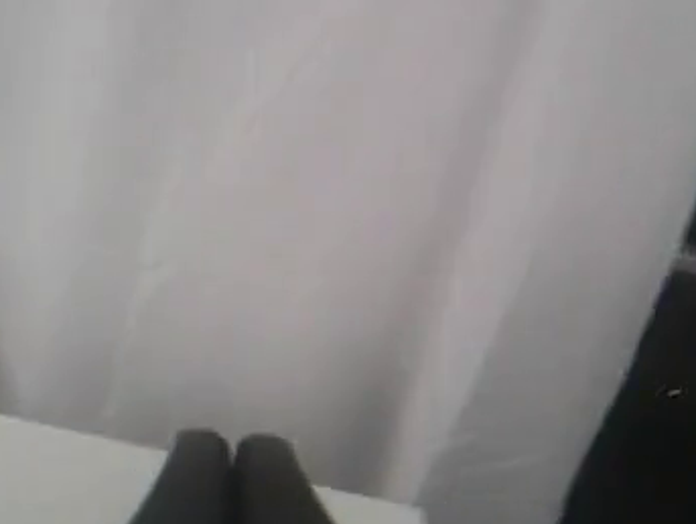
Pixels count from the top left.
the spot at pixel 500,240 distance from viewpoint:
31.0 inches
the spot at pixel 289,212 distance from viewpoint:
30.1 inches
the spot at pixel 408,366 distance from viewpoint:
32.4 inches
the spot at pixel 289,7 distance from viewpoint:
28.3 inches
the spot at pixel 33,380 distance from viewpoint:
30.3 inches
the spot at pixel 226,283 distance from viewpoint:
30.4 inches
